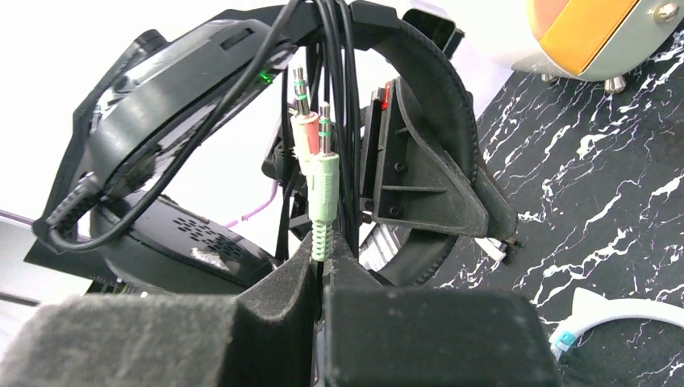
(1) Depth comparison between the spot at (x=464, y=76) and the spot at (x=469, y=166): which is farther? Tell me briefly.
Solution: I'd go with the spot at (x=464, y=76).
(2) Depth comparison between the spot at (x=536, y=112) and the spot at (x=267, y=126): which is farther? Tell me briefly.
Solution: I'd go with the spot at (x=267, y=126).
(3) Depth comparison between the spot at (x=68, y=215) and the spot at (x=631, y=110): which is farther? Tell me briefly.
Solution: I'd go with the spot at (x=631, y=110).
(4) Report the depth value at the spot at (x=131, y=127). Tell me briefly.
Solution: About 13.3 cm from the camera.
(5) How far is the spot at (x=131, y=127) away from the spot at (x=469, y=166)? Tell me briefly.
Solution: Around 16.5 cm, point to point.
